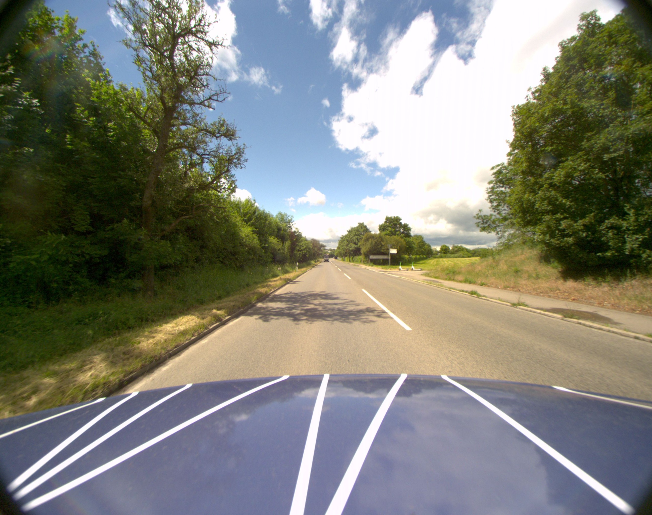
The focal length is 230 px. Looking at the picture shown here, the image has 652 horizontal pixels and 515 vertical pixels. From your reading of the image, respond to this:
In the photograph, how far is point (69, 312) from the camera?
563cm

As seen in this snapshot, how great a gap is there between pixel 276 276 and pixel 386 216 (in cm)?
5854

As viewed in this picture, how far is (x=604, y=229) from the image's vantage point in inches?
318

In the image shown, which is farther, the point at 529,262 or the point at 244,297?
the point at 529,262

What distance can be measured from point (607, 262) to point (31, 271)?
16037mm

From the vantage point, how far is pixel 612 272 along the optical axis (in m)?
8.24

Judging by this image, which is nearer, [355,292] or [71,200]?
[71,200]

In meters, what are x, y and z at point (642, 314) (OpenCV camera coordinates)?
(8.47, 1.45, 6.15)

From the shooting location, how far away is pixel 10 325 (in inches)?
180

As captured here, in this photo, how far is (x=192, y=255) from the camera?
1115cm

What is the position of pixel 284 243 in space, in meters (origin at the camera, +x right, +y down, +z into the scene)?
(-6.88, -2.67, 37.09)

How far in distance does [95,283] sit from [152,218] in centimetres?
251

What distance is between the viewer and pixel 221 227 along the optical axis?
13802 mm

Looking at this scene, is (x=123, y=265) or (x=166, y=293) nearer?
(x=123, y=265)

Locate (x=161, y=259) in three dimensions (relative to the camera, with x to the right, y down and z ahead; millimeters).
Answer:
(-5695, -3, 7870)

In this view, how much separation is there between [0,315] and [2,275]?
54.7 inches

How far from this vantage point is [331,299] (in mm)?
9323

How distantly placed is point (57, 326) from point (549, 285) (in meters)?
16.1

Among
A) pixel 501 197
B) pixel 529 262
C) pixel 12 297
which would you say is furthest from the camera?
pixel 501 197

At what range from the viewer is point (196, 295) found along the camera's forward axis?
955cm

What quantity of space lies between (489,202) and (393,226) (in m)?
53.6

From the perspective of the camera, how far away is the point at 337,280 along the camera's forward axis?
1696cm

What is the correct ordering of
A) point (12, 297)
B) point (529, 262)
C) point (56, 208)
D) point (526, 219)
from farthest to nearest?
point (529, 262) → point (526, 219) → point (56, 208) → point (12, 297)
